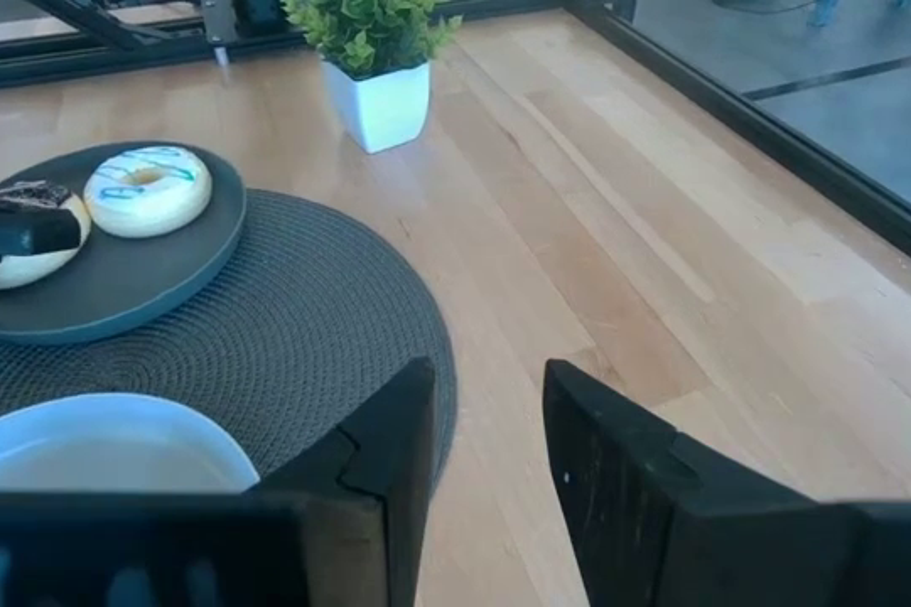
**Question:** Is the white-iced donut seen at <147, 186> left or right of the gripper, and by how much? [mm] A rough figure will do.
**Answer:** 211 to the left

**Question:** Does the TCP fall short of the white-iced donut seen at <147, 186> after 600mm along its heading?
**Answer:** no

